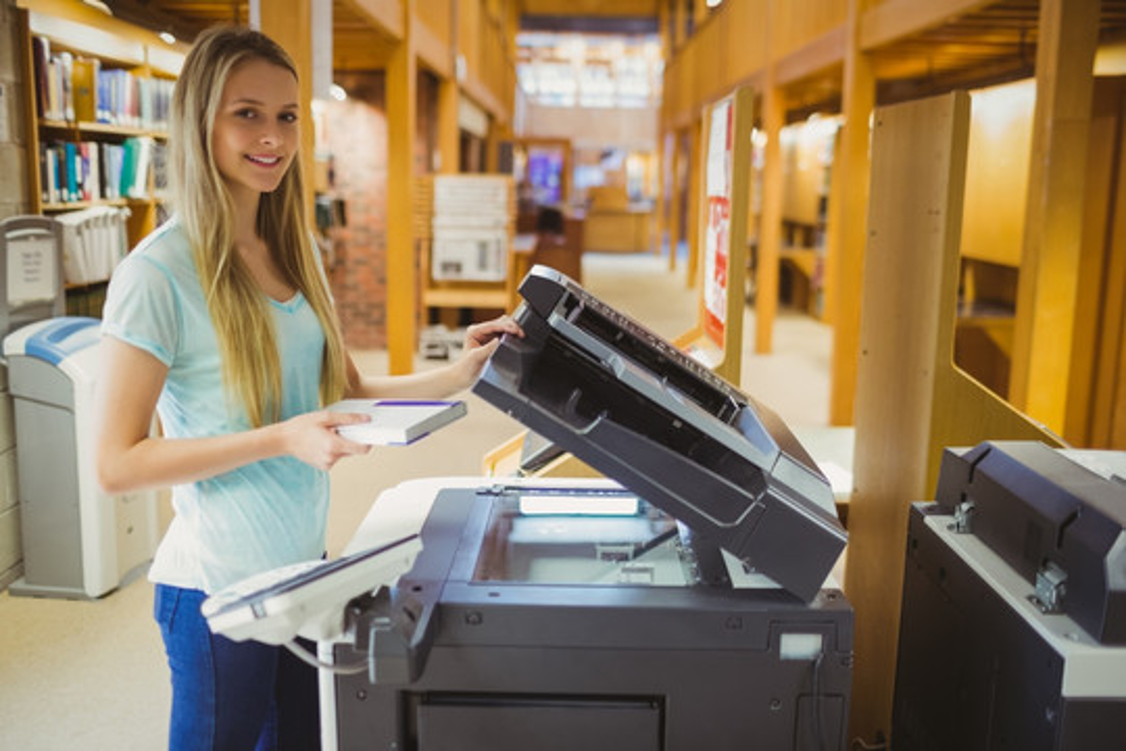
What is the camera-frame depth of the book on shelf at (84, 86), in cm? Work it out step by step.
Edges: (84, 57), (84, 122)
Real size across the view ≈ 33.3 cm
Apparent size = 122 - 57 = 65 px
Focal length ≈ 1020 px
Distance = focal length · real size / apparent size = 1020 · 33.3 / 65 = 522.6 cm
